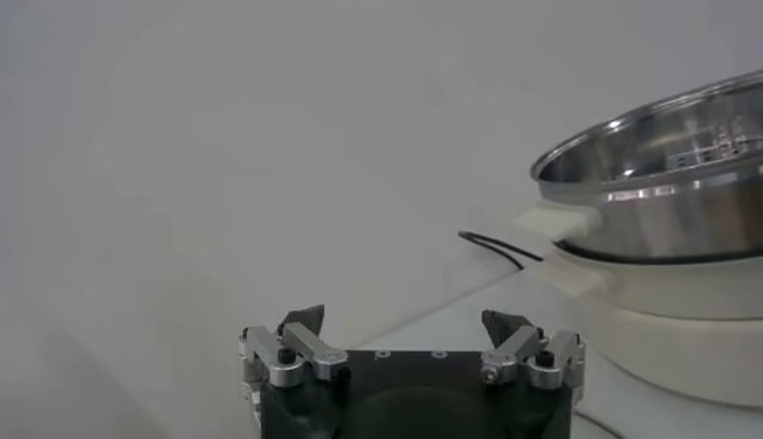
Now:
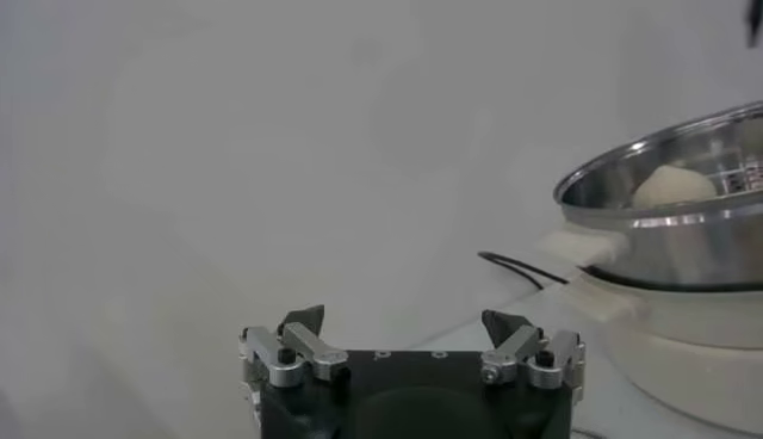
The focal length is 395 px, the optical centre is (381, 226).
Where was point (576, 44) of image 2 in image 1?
[557, 21]
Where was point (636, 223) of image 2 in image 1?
[609, 197]
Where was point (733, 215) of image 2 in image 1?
[703, 185]
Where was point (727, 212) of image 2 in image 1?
[697, 183]
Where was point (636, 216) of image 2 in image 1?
[609, 189]
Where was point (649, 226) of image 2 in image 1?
[621, 199]
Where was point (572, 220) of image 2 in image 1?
[548, 196]
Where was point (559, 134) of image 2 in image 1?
[539, 113]
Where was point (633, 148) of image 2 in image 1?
[610, 126]
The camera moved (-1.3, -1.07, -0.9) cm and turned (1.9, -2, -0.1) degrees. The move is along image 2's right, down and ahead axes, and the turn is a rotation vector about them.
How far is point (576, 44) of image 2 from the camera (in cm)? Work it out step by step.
Same point in image 1: (557, 21)
Lens distortion: small
Corrected for the turn = (557, 21) rotated by (-1.9, 2, 0.1) degrees = (571, 35)
Shift in y = 35 - 44 = -9 px, too small to triangulate
Depth ≈ 64.4 cm
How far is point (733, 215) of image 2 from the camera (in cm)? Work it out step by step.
Same point in image 1: (703, 185)
Lens distortion: small
Corrected for the turn = (703, 185) rotated by (-1.9, 2, 0.1) degrees = (726, 198)
Shift in y = 198 - 215 = -17 px
Pixels from centre = 198 - 226 = -28 px
Depth = (focal length * move down - pixels from centre * move ahead) / shift = (395 * (-1.07) - (-28) * (-0.9)) / (-17) = (-422.65 - 25.2) / (-17) = -447.85 / (-17) = 26.3 cm
